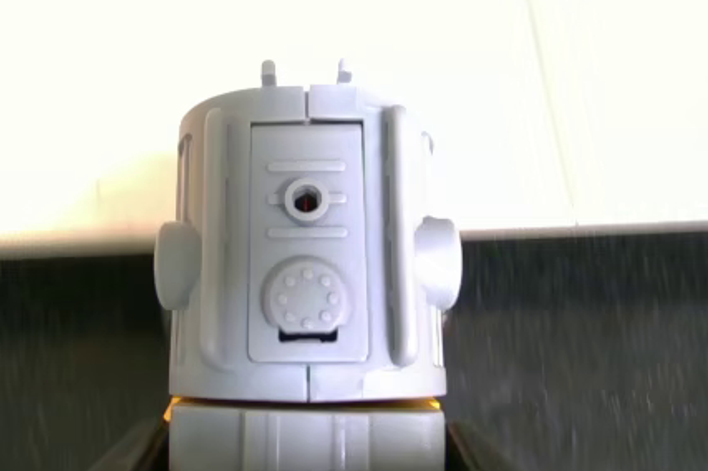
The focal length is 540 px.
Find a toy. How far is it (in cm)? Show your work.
Location: (307, 262)
Endpoints: (172, 325), (440, 323)
Size in the image = √((440 - 172)² + (325 - 323)²) = 268 px
True size ≈ 4.2 cm
Depth = focal length · true size / size in the image = 540 · 4.2 / 268 = 8.5 cm
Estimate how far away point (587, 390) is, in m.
0.27
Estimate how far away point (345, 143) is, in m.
0.09
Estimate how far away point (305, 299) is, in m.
0.08
